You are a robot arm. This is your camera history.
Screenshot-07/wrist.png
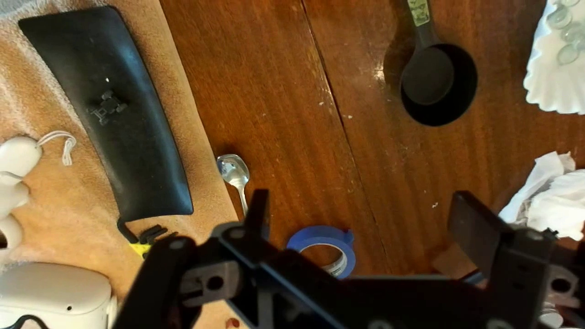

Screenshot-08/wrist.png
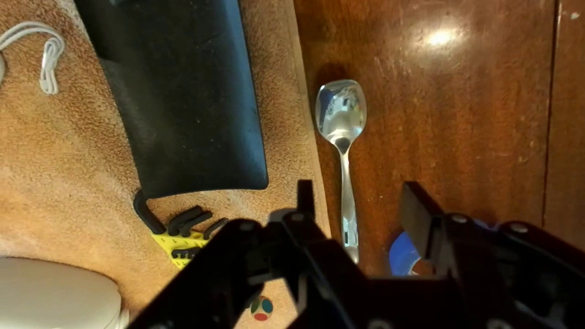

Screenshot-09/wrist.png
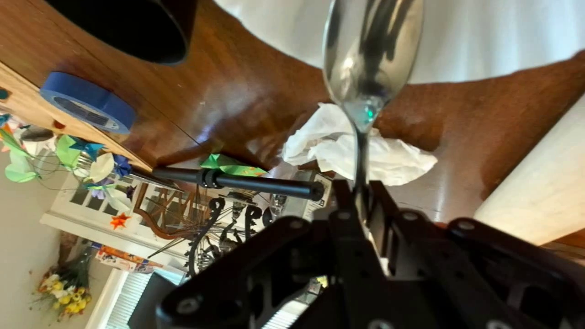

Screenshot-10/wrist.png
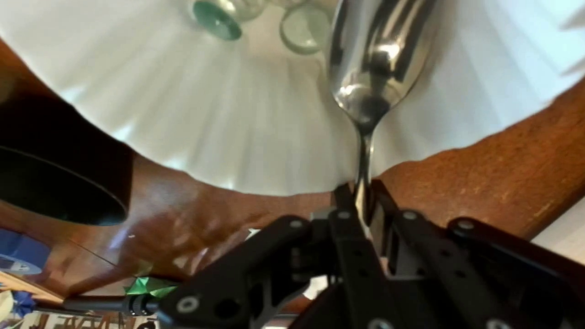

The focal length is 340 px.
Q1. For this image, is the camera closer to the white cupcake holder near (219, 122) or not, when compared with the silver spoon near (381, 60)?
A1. no

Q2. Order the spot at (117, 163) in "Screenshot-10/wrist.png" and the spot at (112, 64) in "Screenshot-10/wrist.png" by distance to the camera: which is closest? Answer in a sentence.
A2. The nearer to the camera, of the spot at (117, 163) in "Screenshot-10/wrist.png" and the spot at (112, 64) in "Screenshot-10/wrist.png", is the spot at (112, 64) in "Screenshot-10/wrist.png".

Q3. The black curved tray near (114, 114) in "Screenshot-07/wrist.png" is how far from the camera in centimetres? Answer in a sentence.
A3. The camera depth at the black curved tray near (114, 114) in "Screenshot-07/wrist.png" is 39.4 centimeters.

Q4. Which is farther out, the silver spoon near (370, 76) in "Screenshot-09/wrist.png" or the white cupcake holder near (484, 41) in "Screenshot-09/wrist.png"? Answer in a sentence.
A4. Between the silver spoon near (370, 76) in "Screenshot-09/wrist.png" and the white cupcake holder near (484, 41) in "Screenshot-09/wrist.png", the object deeper in the scene is the white cupcake holder.

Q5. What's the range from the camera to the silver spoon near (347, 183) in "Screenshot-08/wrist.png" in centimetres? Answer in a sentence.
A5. From the lens, the silver spoon near (347, 183) in "Screenshot-08/wrist.png" is about 28.3 centimeters away.

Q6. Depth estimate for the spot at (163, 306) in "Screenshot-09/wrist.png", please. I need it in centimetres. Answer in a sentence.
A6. Measured from the camera, the spot at (163, 306) in "Screenshot-09/wrist.png" is 8.0 centimeters away.

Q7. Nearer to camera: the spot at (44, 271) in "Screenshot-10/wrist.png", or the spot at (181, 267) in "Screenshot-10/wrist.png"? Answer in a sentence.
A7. When the spot at (44, 271) in "Screenshot-10/wrist.png" and the spot at (181, 267) in "Screenshot-10/wrist.png" are compared by distance to the camera, the closer is the spot at (181, 267) in "Screenshot-10/wrist.png".

